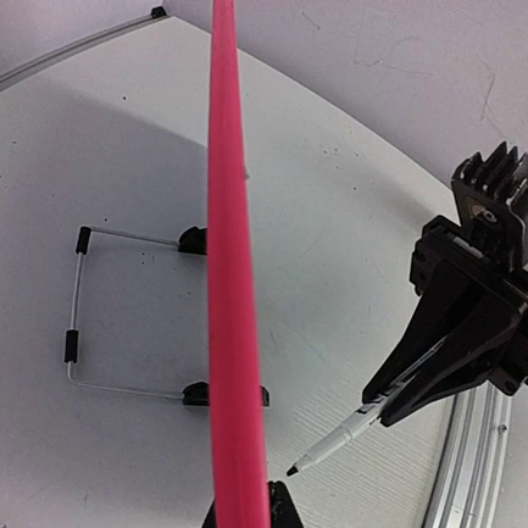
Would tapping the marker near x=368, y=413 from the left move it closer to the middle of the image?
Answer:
No.
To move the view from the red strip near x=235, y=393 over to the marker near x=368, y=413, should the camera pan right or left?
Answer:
Right.
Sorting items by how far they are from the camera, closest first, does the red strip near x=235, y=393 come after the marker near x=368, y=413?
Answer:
No.
